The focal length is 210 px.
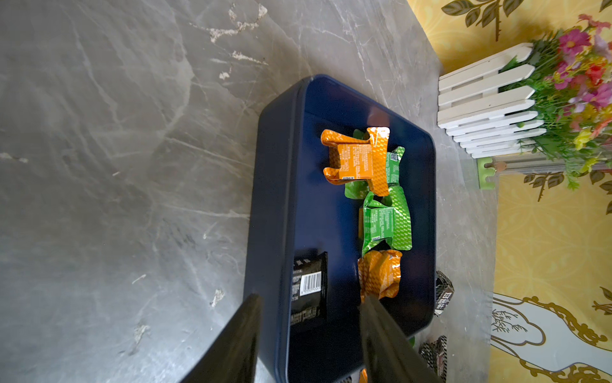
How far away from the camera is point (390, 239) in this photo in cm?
24.8

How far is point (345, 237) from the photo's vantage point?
22.7 centimetres

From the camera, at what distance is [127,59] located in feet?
0.41

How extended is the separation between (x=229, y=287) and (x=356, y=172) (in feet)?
0.46

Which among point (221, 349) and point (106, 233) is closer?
point (221, 349)

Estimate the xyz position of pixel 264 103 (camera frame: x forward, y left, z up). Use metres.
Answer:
(0.178, 0.036, 0.064)

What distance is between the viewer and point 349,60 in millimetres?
246

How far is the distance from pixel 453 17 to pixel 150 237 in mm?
518

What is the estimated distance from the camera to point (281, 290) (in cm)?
12.1

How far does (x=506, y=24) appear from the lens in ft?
1.17

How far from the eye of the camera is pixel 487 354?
0.51 m

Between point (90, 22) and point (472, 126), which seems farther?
point (472, 126)

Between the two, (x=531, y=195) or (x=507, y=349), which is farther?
(x=531, y=195)

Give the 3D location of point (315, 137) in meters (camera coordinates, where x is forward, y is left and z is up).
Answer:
(0.207, -0.008, 0.044)

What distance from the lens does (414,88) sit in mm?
338

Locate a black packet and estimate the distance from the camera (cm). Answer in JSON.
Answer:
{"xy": [309, 288], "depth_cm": 17.6}

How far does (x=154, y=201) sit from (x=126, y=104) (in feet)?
0.18

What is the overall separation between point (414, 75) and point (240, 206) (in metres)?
0.34

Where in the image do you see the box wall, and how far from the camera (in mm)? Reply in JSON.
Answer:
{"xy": [274, 198], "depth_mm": 138}
